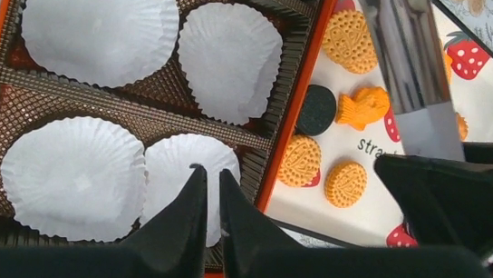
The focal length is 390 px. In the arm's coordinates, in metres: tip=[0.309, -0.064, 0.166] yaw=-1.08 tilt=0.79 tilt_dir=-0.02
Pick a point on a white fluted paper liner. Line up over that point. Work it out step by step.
White fluted paper liner: at (72, 170)
Where the gripper would land: (136, 121)
Offset right in the image ≈ -0.038 m
Offset up in the image ≈ -0.039 m
Image right, in the arm's axes = (cos(yaw), sin(yaw)) = (cos(-1.08), sin(-1.08)) = (0.471, -0.882)
Image up, in the arm's axes = (-sin(yaw), cos(yaw)) = (0.882, 0.471)
Move = offset right × image right + offset up × image up = -0.038 × (0.471, -0.882) + (-0.039) × (0.882, 0.471) = (-0.052, 0.015) m
Target = tip + move = (0.309, -0.064) + (-0.052, 0.015) = (0.257, -0.049) m
Length of the move = √((-0.052)² + 0.015²) = 0.054 m
Lined up before moving (within 0.02 m)? 0.054 ≥ 0.02, so no
